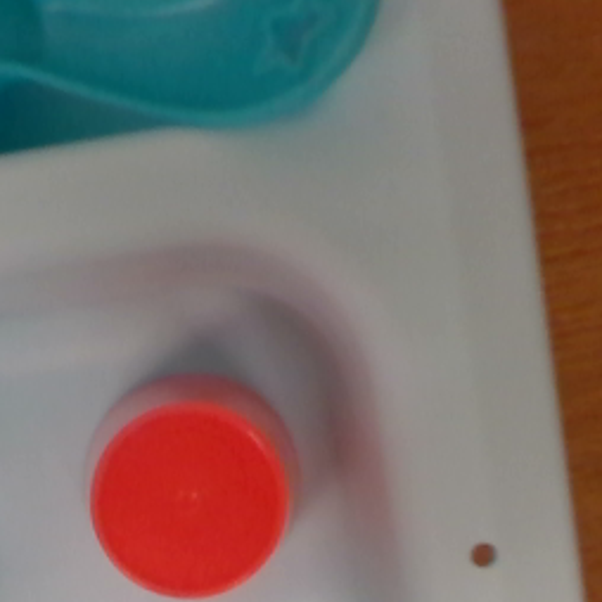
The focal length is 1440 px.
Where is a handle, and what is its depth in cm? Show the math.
Location: (245, 46)
Edge pixels: (18, 69), (376, 11)
Apparent size = sqrt((376 - 18)**2 + (69 - 11)**2) = 363 px
Real size ~ 5.3 cm
Depth = focal length * real size / apparent size = 1440 * 5.3 / 363 = 21.0 cm
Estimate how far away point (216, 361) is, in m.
0.273
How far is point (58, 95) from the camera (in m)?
0.219
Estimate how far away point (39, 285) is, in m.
0.233
